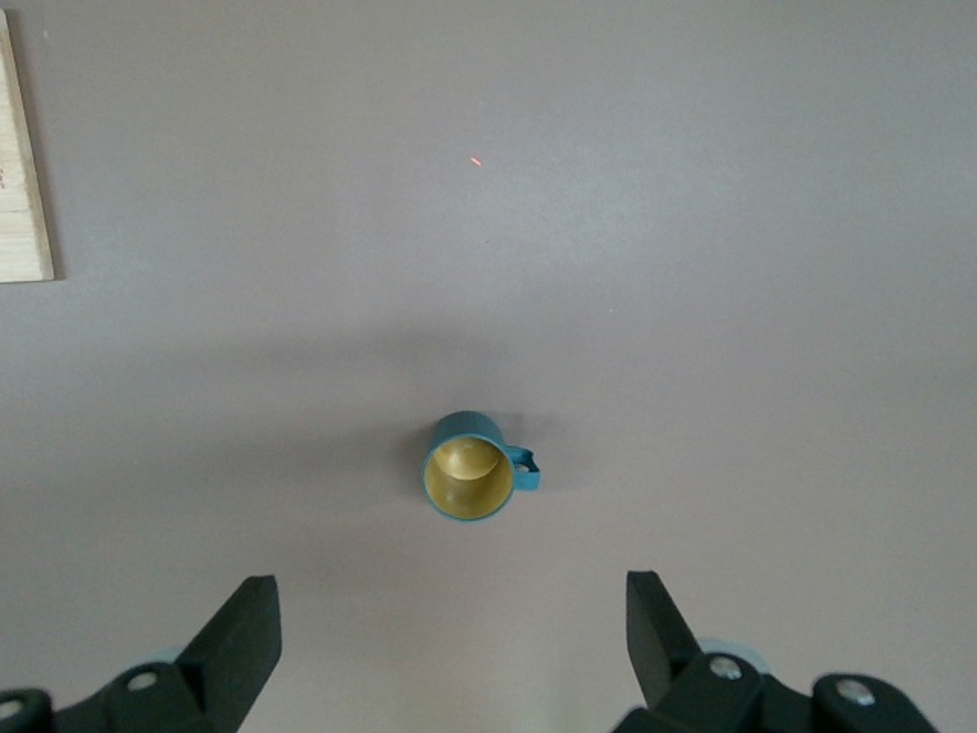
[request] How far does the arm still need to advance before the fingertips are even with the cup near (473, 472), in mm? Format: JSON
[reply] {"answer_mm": 431}
